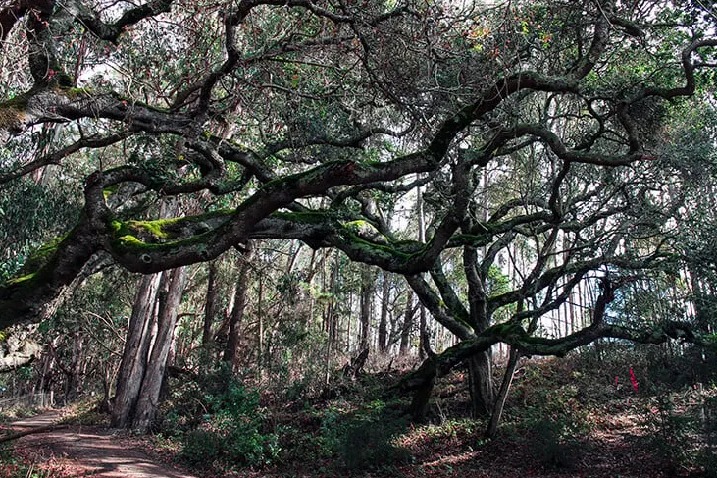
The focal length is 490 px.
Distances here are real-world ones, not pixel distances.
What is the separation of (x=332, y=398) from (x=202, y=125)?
9.79 metres

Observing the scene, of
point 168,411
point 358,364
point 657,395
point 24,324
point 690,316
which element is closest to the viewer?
point 24,324

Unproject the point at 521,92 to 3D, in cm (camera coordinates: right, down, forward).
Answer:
(292, -262, 873)

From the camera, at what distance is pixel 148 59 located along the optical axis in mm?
7218

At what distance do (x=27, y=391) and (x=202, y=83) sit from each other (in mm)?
28371

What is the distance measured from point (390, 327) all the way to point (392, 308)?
2400 millimetres

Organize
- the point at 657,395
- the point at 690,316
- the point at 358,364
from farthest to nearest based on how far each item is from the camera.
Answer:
the point at 358,364 → the point at 690,316 → the point at 657,395

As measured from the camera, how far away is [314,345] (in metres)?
16.6

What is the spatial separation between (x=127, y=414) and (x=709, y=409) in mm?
13004

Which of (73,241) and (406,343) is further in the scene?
(406,343)

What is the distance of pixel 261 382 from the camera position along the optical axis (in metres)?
15.1

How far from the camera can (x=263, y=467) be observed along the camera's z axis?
373 inches

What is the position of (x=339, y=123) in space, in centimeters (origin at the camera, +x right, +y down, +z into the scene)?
(-38, -238, 1013)

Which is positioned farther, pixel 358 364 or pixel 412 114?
pixel 358 364

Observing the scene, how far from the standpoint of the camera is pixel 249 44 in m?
9.58

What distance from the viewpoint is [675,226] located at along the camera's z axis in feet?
29.6

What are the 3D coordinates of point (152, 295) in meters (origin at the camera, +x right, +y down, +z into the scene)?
(-5.94, 1.64, 14.31)

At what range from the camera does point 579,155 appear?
616 cm

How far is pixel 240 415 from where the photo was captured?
1073cm

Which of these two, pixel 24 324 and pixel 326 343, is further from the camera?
pixel 326 343

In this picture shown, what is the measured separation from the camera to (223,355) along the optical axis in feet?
54.5

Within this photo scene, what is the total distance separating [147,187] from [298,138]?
283 cm

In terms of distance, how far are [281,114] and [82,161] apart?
1511 cm
